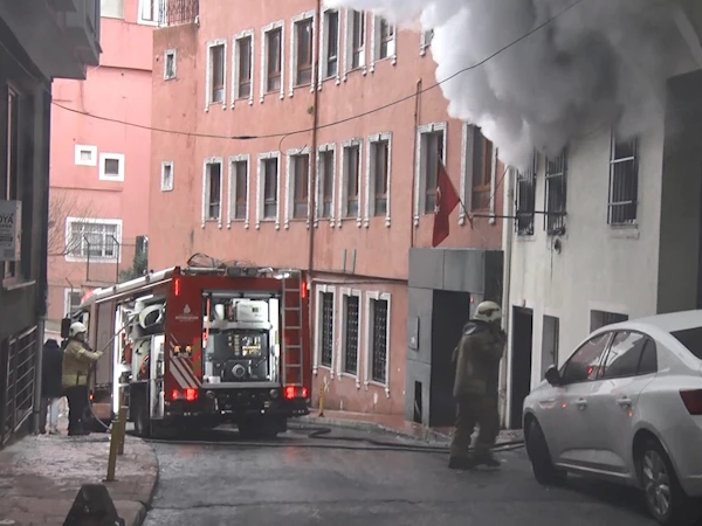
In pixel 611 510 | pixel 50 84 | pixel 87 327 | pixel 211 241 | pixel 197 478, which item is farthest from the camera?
pixel 211 241

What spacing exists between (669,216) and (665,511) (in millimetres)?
6672

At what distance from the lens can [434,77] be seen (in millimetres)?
22622

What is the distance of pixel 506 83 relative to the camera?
1700cm

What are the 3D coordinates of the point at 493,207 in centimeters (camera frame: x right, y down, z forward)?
(254, -99, 2043)

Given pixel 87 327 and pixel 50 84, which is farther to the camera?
pixel 87 327

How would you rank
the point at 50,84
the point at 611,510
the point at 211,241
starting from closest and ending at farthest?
the point at 611,510, the point at 50,84, the point at 211,241

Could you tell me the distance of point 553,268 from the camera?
17837 millimetres

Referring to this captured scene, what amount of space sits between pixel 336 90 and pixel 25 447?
1641 cm

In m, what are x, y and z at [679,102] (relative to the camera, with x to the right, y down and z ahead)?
(4.11, -2.02, 14.34)

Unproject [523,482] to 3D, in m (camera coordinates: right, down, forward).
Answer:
(1.71, 2.18, 11.37)

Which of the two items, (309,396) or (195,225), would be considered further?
(195,225)

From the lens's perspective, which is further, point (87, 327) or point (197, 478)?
point (87, 327)

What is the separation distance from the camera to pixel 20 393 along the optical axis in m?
14.2

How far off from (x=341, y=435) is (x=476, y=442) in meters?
7.21

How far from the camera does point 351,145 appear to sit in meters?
27.3

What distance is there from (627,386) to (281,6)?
23.7 m

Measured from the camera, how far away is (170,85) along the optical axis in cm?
3673

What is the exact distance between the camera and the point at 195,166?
35.8m

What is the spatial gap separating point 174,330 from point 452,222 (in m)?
6.78

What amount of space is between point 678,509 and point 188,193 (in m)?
29.4

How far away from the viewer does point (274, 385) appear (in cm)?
1811

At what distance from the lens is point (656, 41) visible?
46.0ft
